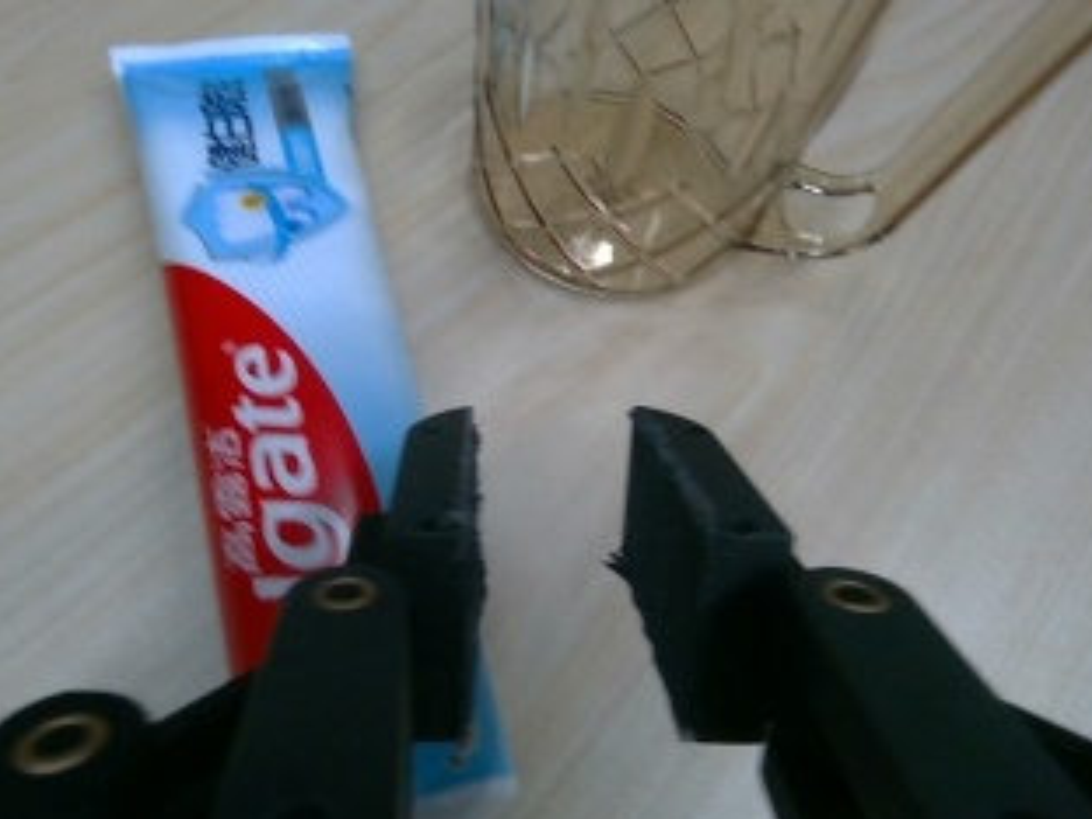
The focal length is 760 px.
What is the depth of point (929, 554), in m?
0.16
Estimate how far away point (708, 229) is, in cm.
16.0
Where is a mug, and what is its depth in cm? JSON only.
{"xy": [659, 99], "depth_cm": 13.3}
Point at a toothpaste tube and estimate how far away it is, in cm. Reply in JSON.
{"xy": [299, 376], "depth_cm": 13.3}
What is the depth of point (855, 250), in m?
0.19
